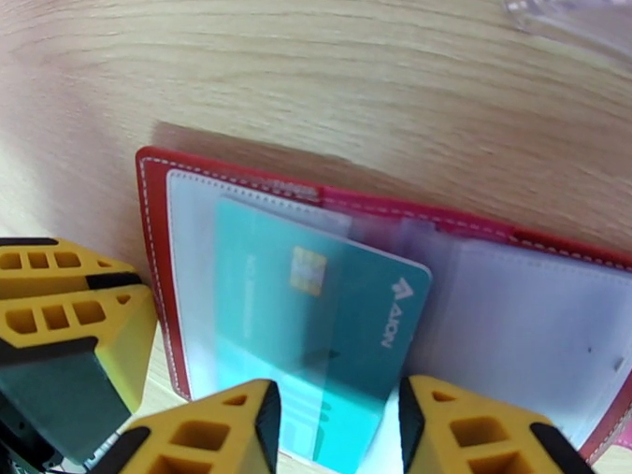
Along where the gripper points, the separation between its tips and the teal card seen at (322, 308) is 12 mm.
For the fingers to line up with the teal card seen at (322, 308), the hand should shift 5 mm left.
